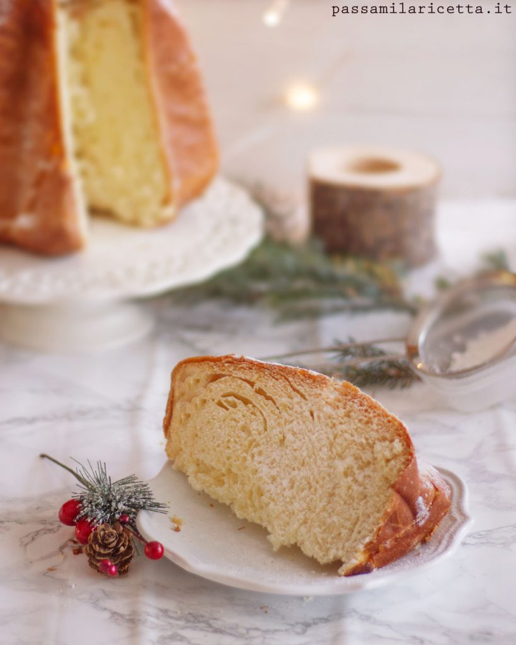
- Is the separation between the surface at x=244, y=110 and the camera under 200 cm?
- yes
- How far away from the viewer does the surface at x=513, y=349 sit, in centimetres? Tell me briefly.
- 82.0 cm from the camera.
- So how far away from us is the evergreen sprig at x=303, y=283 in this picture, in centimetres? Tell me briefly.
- Looks like 106.2 cm.
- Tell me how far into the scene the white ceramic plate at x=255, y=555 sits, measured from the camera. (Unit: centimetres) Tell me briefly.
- Depth: 67.4 cm.
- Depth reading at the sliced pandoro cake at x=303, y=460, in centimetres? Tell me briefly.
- It's about 68.8 cm away.
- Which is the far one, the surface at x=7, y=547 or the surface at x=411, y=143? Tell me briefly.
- Probably the surface at x=411, y=143.
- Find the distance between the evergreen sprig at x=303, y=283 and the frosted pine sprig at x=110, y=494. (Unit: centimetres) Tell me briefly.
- My estimate is 40.2 cm.
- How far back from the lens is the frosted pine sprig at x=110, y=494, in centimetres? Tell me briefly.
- 70.4 cm, roughly.
